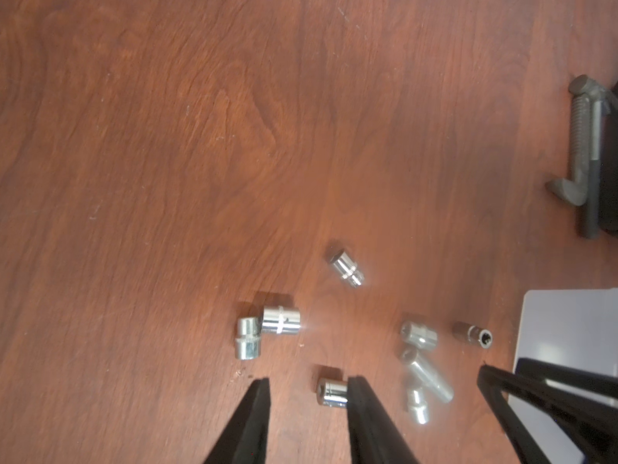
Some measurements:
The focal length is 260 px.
In a horizontally flipped copy of this photo, which side of the short socket at column 332, row 393 would the grey hammer at column 583, row 153 be on: right or left?
1) left
2) right
Answer:
1
A robot reported the short socket at column 332, row 393 as the less distant object compared with the grey hammer at column 583, row 153. Was that report accurate?
1) yes
2) no
Answer:
1
If the short socket at column 332, row 393 and the grey hammer at column 583, row 153 traded places in a tray, with the short socket at column 332, row 393 moving to where the grey hammer at column 583, row 153 is, which way in the image would the short socket at column 332, row 393 move, left or right?
1) right
2) left
Answer:
1
If the items were numbered upward starting from the bottom of the picture, which of the short socket at column 332, row 393 or the grey hammer at column 583, row 153 gets the larger number?
1) the short socket
2) the grey hammer
Answer:
2
